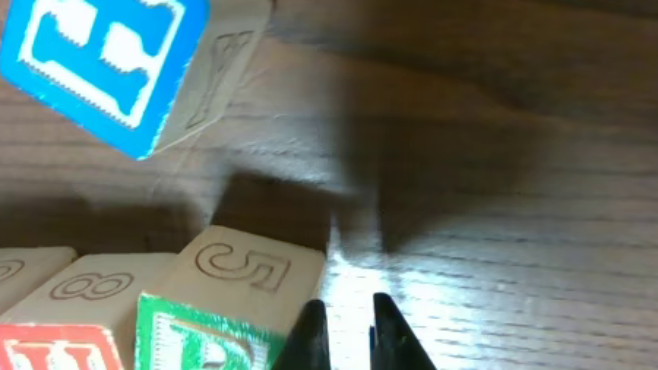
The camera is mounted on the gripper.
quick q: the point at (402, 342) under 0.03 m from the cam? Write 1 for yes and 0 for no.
0
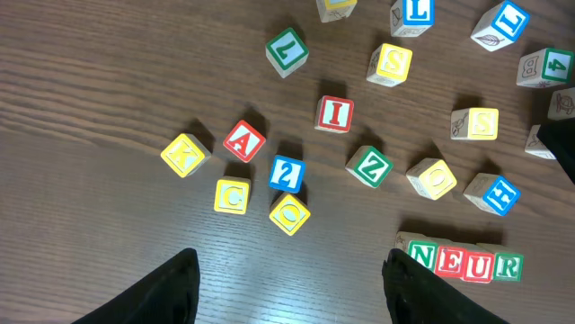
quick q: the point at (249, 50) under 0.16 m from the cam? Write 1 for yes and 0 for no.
0
